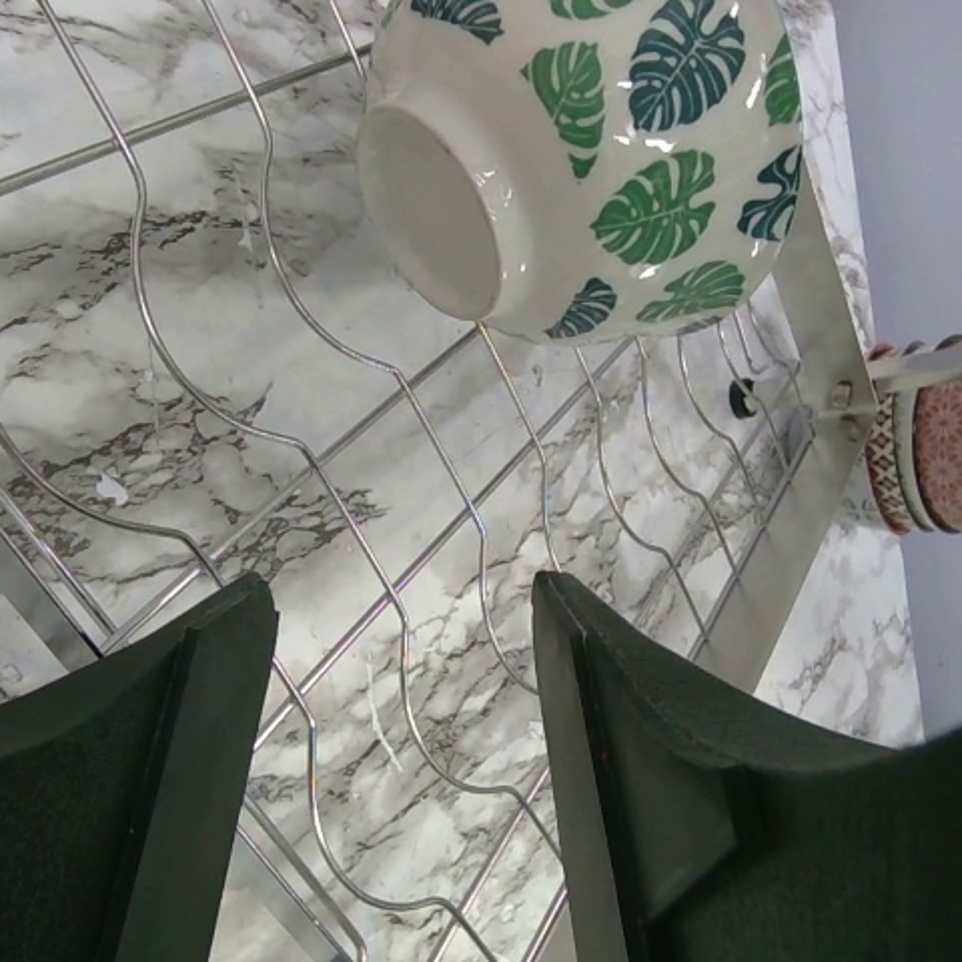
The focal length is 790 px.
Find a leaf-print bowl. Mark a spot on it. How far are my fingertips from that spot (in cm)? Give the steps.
Where the fingertips would meet: pixel (400, 589), depth ≈ 14.9 cm
Leaf-print bowl: pixel (580, 165), depth ≈ 15.3 cm
Ahead = object depth - fingertip depth = 15.3 - 14.9 = 0.4 cm
Right of the fingertips ≈ 3.5 cm
Down from the fingertips ≈ -8.2 cm
Straight-line distance = √(ahead² + right² + down²) = √(0.4² + 3.5² + (-8.2)²) = 8.9 cm
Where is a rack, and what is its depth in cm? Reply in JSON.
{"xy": [718, 546], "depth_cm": 43.0}
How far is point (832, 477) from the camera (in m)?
0.390
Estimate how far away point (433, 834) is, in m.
0.273
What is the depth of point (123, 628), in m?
0.201
